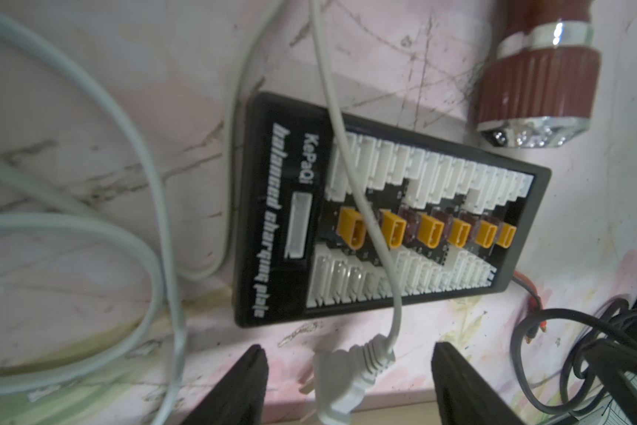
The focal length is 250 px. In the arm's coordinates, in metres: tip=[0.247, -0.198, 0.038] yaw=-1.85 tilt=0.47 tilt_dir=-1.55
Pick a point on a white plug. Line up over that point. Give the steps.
White plug: pixel (346, 372)
Going straight down, the gripper lands at: (325, 313)
Offset right in the image ≈ 0.002 m
Offset up in the image ≈ -0.016 m
Image right, in the arm's axes = (cos(yaw), sin(yaw)) = (cos(-1.85), sin(-1.85)) = (-0.276, -0.961)
Image up, in the arm's axes = (-sin(yaw), cos(yaw)) = (0.961, -0.276)
Move = offset right × image right + offset up × image up = 0.002 × (-0.276, -0.961) + (-0.016) × (0.961, -0.276) = (-0.016, 0.002) m
Target = tip + move = (0.247, -0.198) + (-0.016, 0.002) = (0.231, -0.196) m
Distance to move = √((-0.016)² + 0.002²) = 0.016 m
Lined up already (within 0.02 m)? 0.016 < 0.02, so yes
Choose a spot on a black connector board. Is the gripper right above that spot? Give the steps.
Black connector board: pixel (462, 196)
Going straight down, the gripper lands at: (325, 313)
Offset right in the image ≈ 0.059 m
Offset up in the image ≈ 0.050 m
Image right, in the arm's axes = (cos(yaw), sin(yaw)) = (cos(-1.85), sin(-1.85)) = (-0.276, -0.961)
Image up, in the arm's axes = (-sin(yaw), cos(yaw)) = (0.961, -0.276)
Move = offset right × image right + offset up × image up = 0.059 × (-0.276, -0.961) + 0.050 × (0.961, -0.276) = (0.032, -0.070) m
Target = tip + move = (0.247, -0.198) + (0.032, -0.070) = (0.279, -0.268) m
Distance to move = √(0.032² + (-0.070)²) = 0.077 m
Lined up (within 0.02 m)? 0.077 ≥ 0.02, so no
